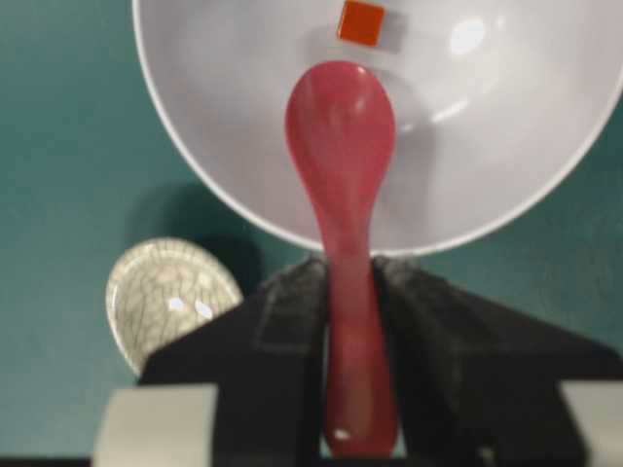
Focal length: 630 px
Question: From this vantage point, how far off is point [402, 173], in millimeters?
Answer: 237 millimeters

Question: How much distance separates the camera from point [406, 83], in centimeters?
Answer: 24.8 centimeters

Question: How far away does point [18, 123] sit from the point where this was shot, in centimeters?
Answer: 28.5 centimeters

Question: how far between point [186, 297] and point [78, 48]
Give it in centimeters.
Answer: 11.9 centimeters

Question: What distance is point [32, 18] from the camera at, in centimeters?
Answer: 26.9 centimeters

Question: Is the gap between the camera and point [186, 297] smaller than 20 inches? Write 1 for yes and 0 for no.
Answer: 1

